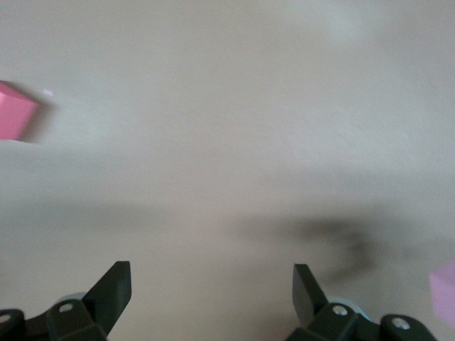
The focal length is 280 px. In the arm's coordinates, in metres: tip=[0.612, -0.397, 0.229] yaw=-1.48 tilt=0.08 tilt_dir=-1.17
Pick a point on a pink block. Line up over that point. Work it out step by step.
Pink block: pixel (18, 108)
Spot straight below the gripper: (210, 206)
Offset right in the image ≈ -0.240 m
Offset up in the image ≈ 0.138 m
Image right, in the arm's axes = (cos(yaw), sin(yaw)) = (cos(-1.48), sin(-1.48)) = (0.091, -0.996)
Image up, in the arm's axes = (-sin(yaw), cos(yaw)) = (0.996, 0.091)
Move = offset right · image right + offset up · image up = -0.240 · (0.091, -0.996) + 0.138 · (0.996, 0.091) = (0.116, 0.252) m
Goal = tip + move = (0.612, -0.397) + (0.116, 0.252) = (0.728, -0.145) m
Distance to move = √(0.116² + 0.252²) = 0.277 m
Lined up before moving (within 0.02 m)? 0.277 ≥ 0.02, so no
